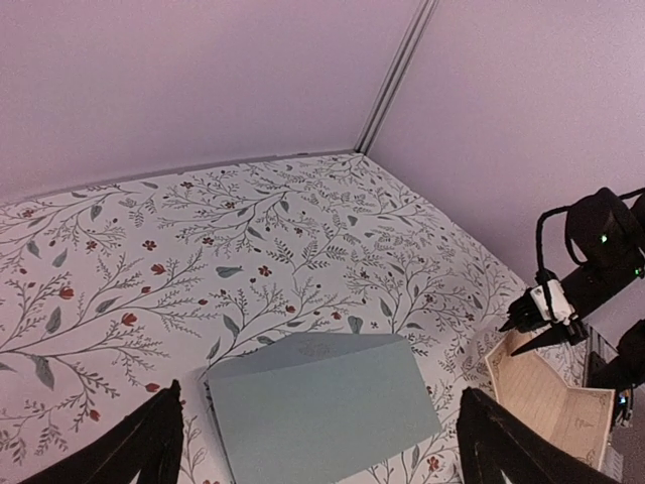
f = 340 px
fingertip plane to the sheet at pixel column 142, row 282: 21.1 cm.
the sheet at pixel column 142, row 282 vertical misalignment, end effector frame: 9.6 cm down.
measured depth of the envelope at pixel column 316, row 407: 29.1 cm.
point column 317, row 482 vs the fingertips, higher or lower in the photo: Lower.
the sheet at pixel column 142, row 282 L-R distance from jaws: 18.6 cm to the left.
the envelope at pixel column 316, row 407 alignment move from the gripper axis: 0.3 cm to the left and 17.9 cm down.
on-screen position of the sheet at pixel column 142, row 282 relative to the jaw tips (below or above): Above.
